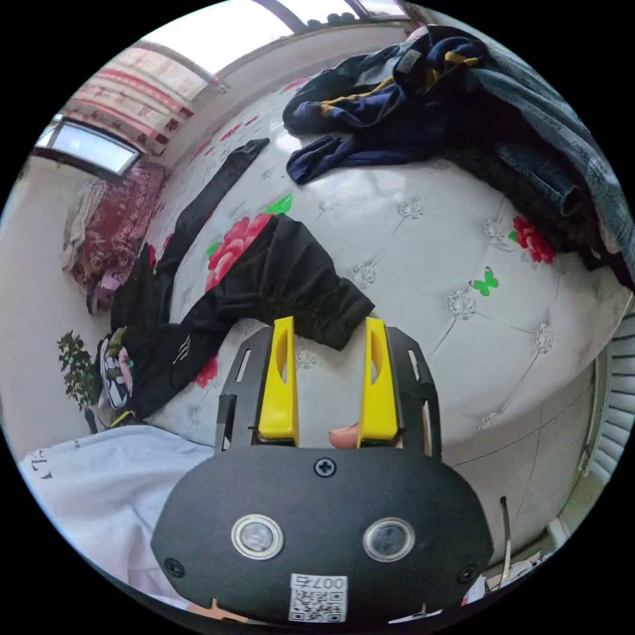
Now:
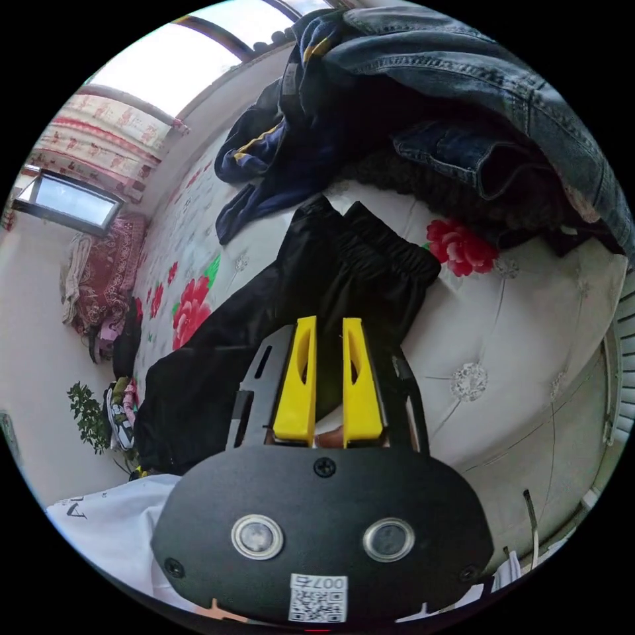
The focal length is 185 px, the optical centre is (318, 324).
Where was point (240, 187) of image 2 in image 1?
[314, 138]
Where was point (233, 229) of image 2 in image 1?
[315, 172]
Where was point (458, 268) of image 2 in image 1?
[533, 255]
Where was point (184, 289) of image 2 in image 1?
[231, 228]
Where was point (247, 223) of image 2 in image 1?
[334, 168]
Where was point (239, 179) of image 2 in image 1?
[312, 131]
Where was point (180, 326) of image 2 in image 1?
[220, 266]
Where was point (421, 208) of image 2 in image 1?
[508, 203]
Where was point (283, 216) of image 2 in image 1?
[380, 172]
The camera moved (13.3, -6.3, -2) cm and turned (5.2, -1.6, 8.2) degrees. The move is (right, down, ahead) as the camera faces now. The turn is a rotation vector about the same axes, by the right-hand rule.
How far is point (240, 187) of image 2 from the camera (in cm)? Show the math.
In image 1: (314, 138)
Lens distortion: too large to triangulate
Depth ≈ 37.9 cm
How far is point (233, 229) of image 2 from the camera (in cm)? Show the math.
In image 1: (315, 172)
Lens distortion: too large to triangulate
Depth ≈ 32.1 cm
